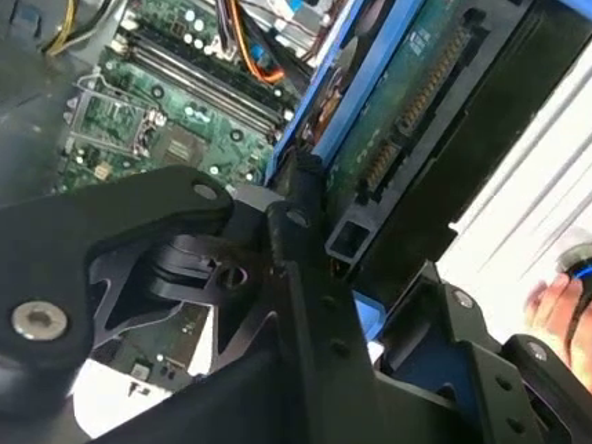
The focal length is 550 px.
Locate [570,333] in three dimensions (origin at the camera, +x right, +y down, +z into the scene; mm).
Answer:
(256, 103, 496)

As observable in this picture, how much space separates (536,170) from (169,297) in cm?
46.2

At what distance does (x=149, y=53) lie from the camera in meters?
0.441

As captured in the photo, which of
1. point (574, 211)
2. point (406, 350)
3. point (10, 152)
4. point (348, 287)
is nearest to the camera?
point (348, 287)

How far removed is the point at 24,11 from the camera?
0.460 m

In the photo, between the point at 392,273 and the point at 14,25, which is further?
the point at 14,25

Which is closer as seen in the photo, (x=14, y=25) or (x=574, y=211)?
(x=14, y=25)

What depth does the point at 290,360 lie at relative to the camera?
0.256 ft

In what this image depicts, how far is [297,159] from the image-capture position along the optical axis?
151mm

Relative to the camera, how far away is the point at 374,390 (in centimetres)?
7.5

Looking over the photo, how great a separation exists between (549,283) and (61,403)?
556mm

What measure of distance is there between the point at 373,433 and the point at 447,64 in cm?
7.2

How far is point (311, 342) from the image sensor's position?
7.9cm

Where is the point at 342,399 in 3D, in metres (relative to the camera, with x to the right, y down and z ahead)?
(0.006, 0.023, 0.071)

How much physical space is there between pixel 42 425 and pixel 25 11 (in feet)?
1.580

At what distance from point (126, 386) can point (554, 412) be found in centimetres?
36.8

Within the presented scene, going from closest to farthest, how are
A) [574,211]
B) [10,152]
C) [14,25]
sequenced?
1. [10,152]
2. [14,25]
3. [574,211]

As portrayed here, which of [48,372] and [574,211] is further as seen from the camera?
[574,211]

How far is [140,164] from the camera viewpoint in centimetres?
50.1

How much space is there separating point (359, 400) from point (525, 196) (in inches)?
19.00

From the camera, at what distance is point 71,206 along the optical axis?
0.290 feet

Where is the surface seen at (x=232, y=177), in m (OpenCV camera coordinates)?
(-0.057, -0.040, 0.501)

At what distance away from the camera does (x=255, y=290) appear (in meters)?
0.110
